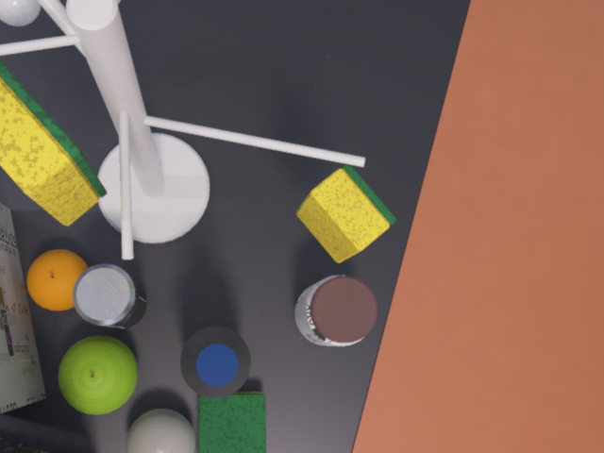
How far off is the spot at pixel (539, 274) from whoever took this picture? 1.769 metres
distance from camera to the can near (109, 297)? 0.584 metres
Estimate the real-world distance between the can near (109, 297) and the sponge near (26, 142). 0.245 metres
How far off is the sponge near (26, 142) from whoever took this picture? 0.364 metres
Give me the depth of the spot at pixel (434, 322). 1.712 metres
am i right that the spot at pixel (219, 57) is further from camera than the spot at pixel (243, 370)
Return a boolean. true
How distant is the spot at pixel (434, 322) from the spot at pixel (301, 330)? 1.053 metres
Distance of the spot at pixel (40, 382) from the lens? 0.678 metres
